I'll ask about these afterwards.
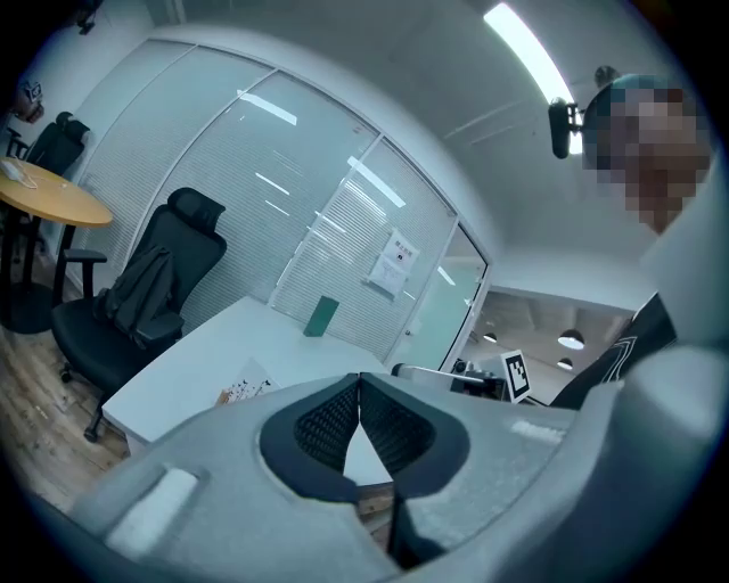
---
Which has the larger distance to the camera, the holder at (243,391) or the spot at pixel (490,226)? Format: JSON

{"result": "spot at pixel (490,226)"}

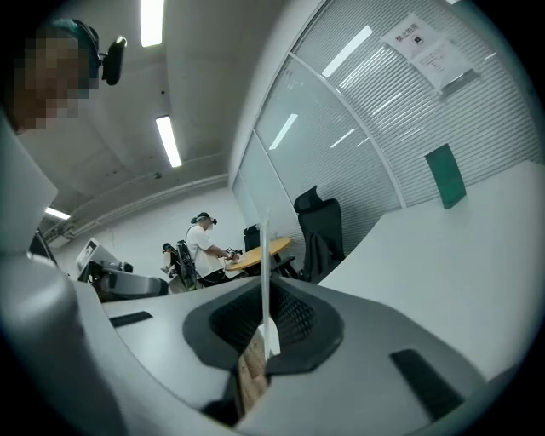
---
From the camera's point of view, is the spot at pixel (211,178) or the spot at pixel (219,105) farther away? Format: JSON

{"result": "spot at pixel (211,178)"}

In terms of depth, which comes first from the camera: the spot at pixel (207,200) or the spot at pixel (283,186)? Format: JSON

{"result": "spot at pixel (283,186)"}

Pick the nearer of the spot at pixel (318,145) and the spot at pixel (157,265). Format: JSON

{"result": "spot at pixel (318,145)"}

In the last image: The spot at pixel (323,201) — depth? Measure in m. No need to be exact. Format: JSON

{"result_m": 0.9}

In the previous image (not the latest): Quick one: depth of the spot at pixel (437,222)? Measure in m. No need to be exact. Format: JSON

{"result_m": 1.6}

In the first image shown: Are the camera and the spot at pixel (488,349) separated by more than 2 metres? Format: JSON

{"result": true}

